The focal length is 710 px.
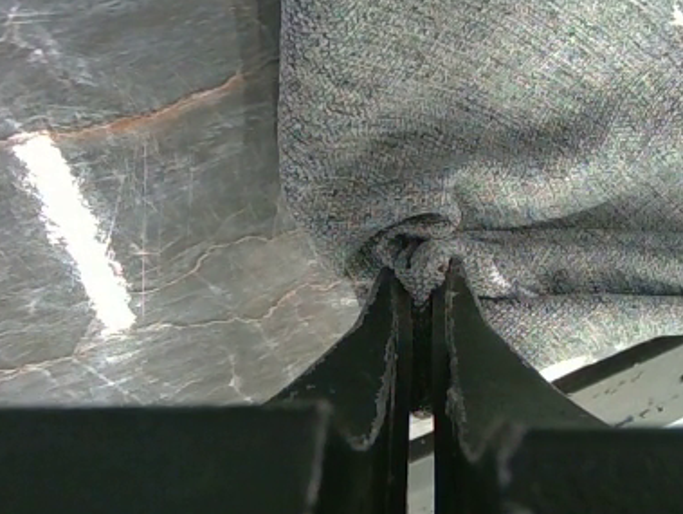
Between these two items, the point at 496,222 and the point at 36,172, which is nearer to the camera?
the point at 36,172

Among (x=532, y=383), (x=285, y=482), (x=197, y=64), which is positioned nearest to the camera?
(x=285, y=482)

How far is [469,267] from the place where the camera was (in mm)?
158

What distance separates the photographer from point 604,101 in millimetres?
144

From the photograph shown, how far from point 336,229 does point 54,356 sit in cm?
6.3

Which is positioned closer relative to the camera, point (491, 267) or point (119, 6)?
point (119, 6)

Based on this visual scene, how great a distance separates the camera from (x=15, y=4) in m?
0.09

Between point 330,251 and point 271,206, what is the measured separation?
0.68 inches

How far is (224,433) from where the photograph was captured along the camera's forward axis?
0.04 metres

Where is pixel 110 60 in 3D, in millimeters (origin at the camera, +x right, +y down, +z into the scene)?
(-33, -28, 104)

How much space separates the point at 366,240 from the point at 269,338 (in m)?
0.04

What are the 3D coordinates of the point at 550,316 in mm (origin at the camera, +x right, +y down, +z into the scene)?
(50, 14, 168)

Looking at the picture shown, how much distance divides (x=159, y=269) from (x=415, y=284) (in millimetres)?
51

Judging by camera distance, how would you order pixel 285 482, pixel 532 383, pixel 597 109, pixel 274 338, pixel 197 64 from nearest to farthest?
pixel 285 482, pixel 532 383, pixel 197 64, pixel 597 109, pixel 274 338

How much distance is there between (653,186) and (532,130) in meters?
0.05

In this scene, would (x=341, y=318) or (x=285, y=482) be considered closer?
(x=285, y=482)

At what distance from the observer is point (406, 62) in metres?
0.12

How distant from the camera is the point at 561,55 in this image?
5.14 inches

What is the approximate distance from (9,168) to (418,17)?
0.224 feet

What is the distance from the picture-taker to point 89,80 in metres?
0.11

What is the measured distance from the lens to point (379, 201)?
5.63 inches

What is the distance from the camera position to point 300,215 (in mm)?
141

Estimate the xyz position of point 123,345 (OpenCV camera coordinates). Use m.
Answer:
(-0.046, 0.018, 0.159)
